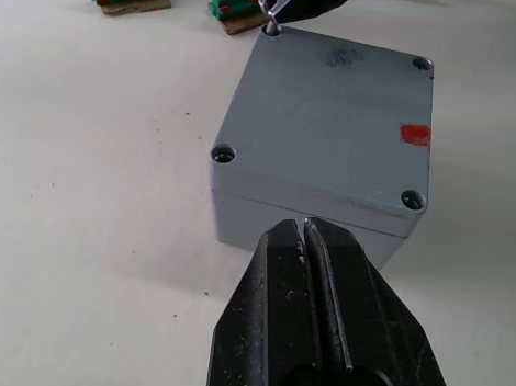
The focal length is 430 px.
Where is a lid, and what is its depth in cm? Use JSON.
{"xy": [332, 123], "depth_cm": 15.1}
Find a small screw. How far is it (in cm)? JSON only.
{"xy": [270, 30], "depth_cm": 17.3}
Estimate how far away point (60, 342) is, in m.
0.160
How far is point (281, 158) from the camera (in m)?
0.141
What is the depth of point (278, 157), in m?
0.141
